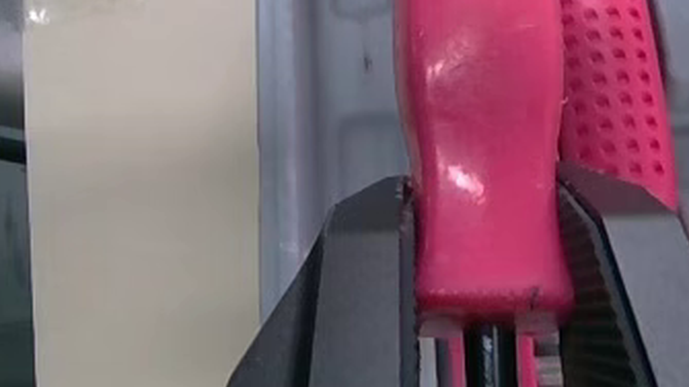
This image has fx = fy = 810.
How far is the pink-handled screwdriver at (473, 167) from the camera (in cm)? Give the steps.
Physical size ≈ 1.6 cm
Edges: (414, 172), (554, 162)
Apparent size = √((554 − 414)² + (172 − 162)²) = 140 px
Depth = focal length × physical size / apparent size = 810 × 1.6 / 140 = 9.3 cm
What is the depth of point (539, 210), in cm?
8.8
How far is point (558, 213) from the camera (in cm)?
8.9
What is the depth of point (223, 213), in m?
0.181
